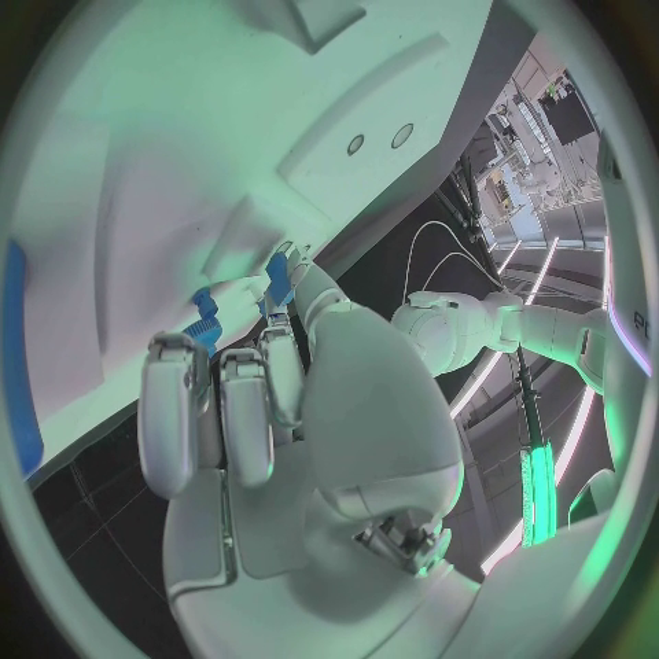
What's the range from the camera to the surface at (313, 213)?
=> It's 13.6 cm away.
How far does the surface at (168, 247) lie from the point of view of this shot?
=> The camera is 6.3 cm from the surface at (168, 247).
Please report how much more distance separates the camera from the surface at (483, 389) than from the surface at (256, 155).
=> About 218.1 cm further away.
